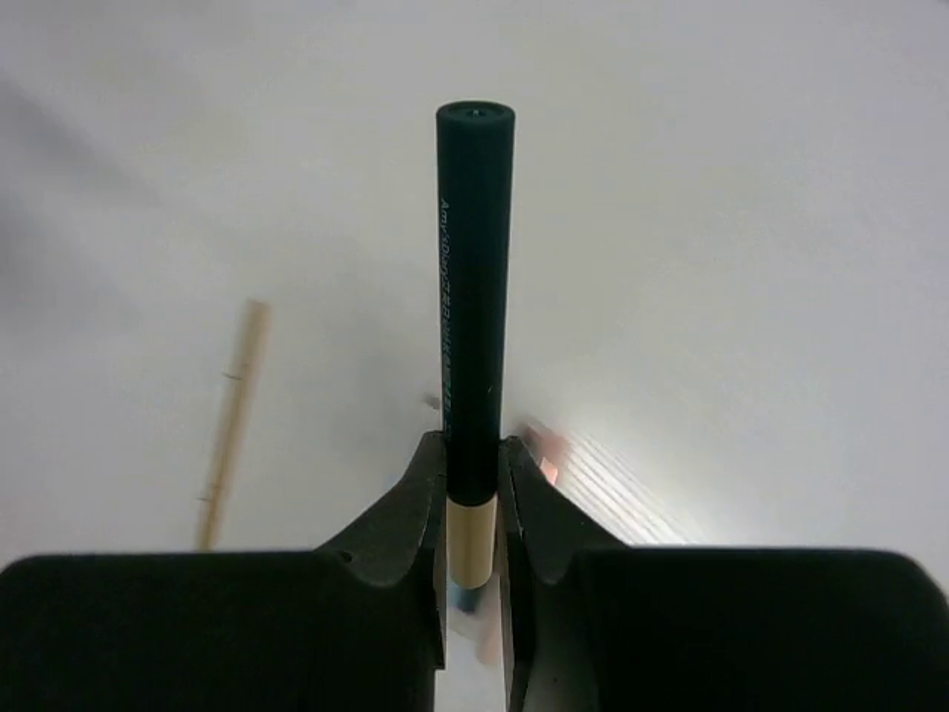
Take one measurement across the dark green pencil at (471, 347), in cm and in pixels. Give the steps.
Physical span ≈ 1.3 cm
Edge pixels: (441, 347), (503, 347)
Span in the image = 503 − 441 = 62 px
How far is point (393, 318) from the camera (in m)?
0.344
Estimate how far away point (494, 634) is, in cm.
31.8
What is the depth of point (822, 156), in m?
0.336
